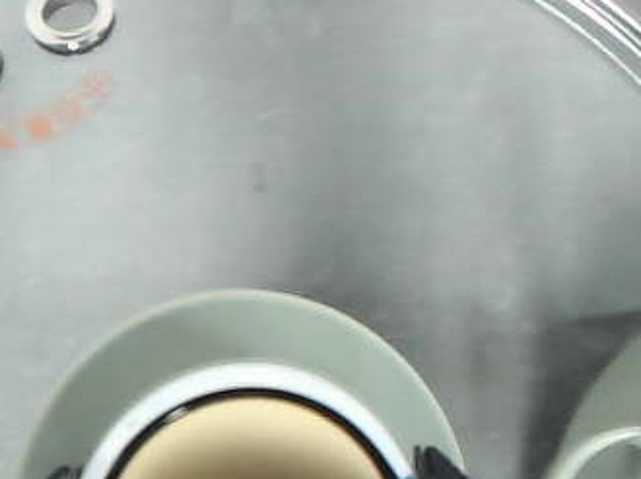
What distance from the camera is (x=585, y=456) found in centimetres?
30.9

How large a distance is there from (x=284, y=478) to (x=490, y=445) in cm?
33.1

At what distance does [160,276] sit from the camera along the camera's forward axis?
1.400ft

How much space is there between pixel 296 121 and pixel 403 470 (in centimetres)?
33.0

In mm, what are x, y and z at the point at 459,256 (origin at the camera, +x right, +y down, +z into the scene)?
(70, 9, 453)

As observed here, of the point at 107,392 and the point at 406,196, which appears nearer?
the point at 107,392

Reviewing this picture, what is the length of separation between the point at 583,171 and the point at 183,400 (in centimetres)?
37.1

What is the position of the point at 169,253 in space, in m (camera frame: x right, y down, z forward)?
(-0.074, 0.007, 0.428)

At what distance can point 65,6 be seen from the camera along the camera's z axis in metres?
0.171

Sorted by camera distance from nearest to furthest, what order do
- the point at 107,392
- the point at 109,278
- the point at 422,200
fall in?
the point at 107,392
the point at 109,278
the point at 422,200

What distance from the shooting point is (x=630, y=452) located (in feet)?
1.030

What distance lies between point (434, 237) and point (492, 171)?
0.043 meters

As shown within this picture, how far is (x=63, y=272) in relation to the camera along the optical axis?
0.408 metres

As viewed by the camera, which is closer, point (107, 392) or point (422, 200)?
point (107, 392)

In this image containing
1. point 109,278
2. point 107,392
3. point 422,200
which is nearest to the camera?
point 107,392

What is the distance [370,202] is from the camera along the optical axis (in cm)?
44.5

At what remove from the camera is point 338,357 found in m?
0.132

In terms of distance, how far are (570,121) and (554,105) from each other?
11mm

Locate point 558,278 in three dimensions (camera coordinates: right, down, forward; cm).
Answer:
(11.8, 2.0, 45.0)

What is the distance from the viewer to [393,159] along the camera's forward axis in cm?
44.2

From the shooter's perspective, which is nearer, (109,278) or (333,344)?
(333,344)

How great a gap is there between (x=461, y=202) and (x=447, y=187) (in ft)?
0.035

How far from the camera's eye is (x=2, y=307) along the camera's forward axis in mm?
400
